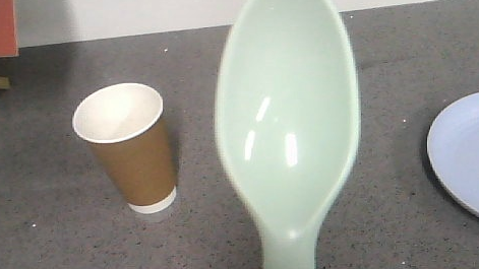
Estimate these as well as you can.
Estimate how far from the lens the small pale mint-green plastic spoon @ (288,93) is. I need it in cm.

14.5 cm

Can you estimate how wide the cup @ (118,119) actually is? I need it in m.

0.074 m

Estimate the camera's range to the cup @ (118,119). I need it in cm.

55.2 cm

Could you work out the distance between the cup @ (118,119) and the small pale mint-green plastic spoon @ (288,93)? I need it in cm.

44.9 cm

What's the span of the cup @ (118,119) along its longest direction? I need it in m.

0.141 m

